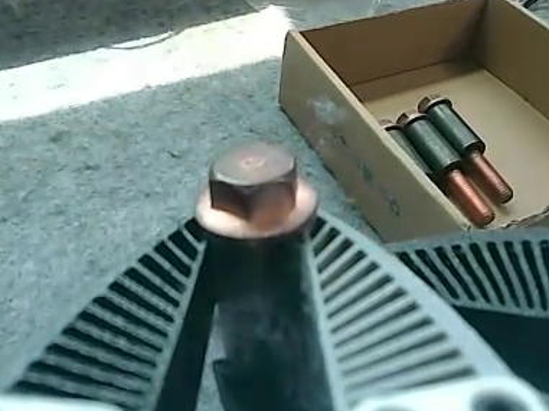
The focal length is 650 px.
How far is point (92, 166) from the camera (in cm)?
32.1
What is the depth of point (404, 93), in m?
0.38
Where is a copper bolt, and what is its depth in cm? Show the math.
Location: (255, 198)
Opposite edges: (256, 143), (256, 238)
Span in pixels = 238 − 143 = 95 px
Real span ≈ 1.6 cm
Depth = focal length × real span / span in pixels = 650 × 1.6 / 95 = 10.9 cm
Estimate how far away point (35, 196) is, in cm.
30.4
